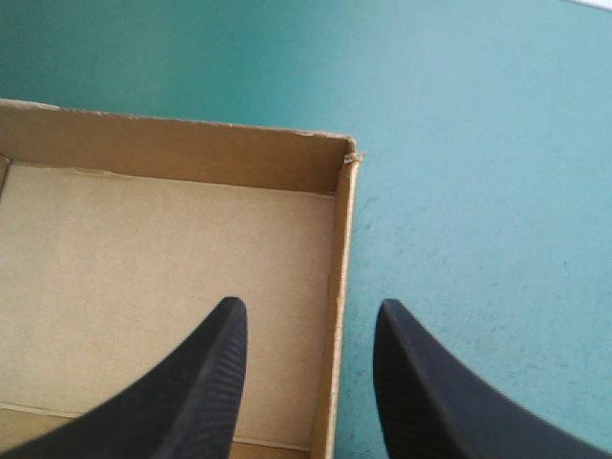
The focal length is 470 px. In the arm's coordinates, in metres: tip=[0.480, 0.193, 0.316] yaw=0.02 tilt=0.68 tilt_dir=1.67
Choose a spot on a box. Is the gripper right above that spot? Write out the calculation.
Box: pixel (139, 220)
Going straight down, the gripper lands at: (323, 349)
Error right in the picture ≈ -0.144 m
Error up in the picture ≈ 0.094 m
Picture right, in the arm's axes = (cos(yaw), sin(yaw)) = (cos(0.02), sin(0.02)) = (1.000, 0.020)
Picture up, in the arm's axes = (-sin(yaw), cos(yaw)) = (-0.020, 1.000)
Move = error right × picture right + error up × picture up = -0.144 × (1.000, 0.020) + 0.094 × (-0.020, 1.000) = (-0.146, 0.091) m
New position = tip + move = (0.480, 0.193) + (-0.146, 0.091) = (0.334, 0.284) m
Distance to move = √((-0.146)² + 0.091²) = 0.172 m
Lined up (within 0.02 m)? 0.172 ≥ 0.02, so no
